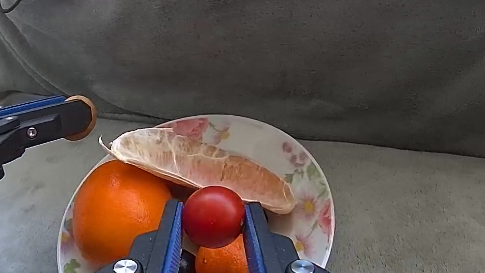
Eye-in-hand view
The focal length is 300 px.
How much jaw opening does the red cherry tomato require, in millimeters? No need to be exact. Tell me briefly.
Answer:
Something like 23 mm.
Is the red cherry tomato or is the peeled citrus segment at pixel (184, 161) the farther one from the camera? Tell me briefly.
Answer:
Farther: the peeled citrus segment
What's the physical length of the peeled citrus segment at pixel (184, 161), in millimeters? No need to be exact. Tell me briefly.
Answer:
It's about 107 mm long.
